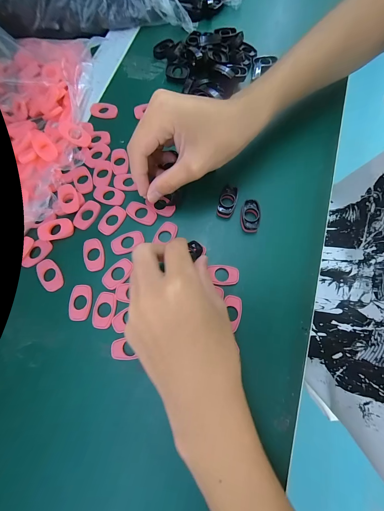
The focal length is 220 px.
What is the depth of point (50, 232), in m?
0.215
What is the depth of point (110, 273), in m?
0.206
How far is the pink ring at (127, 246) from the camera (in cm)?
21.8
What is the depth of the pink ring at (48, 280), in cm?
20.8
